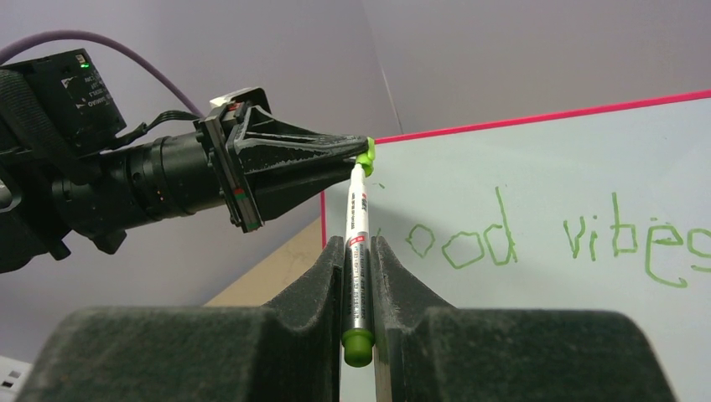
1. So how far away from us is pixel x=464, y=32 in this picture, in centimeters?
67.6 centimeters
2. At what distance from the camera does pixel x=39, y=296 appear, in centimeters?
57.0 centimeters
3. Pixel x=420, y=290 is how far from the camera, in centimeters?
9.0 centimeters
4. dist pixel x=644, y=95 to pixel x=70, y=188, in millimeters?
681 millimeters
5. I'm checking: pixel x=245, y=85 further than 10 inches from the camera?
Yep
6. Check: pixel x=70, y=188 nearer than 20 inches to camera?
Yep
